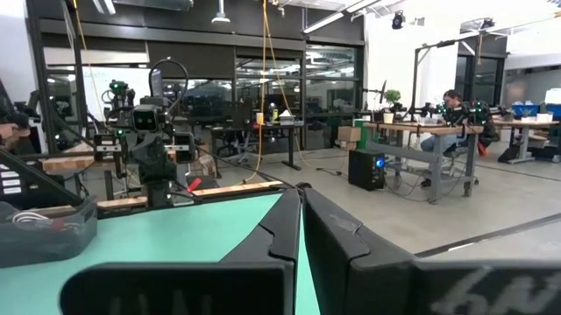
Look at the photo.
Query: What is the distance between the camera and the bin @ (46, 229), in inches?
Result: Depth: 18.4 in.
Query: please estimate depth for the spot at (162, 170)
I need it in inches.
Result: It's roughly 26.4 in from the lens.
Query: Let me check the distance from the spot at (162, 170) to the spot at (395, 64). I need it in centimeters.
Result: Best guess: 487.1 cm.
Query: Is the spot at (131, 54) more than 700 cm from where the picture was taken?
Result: No.
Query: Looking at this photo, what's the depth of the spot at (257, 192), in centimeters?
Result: It's 82.0 cm away.
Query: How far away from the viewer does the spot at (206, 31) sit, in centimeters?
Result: That's 404.1 cm.
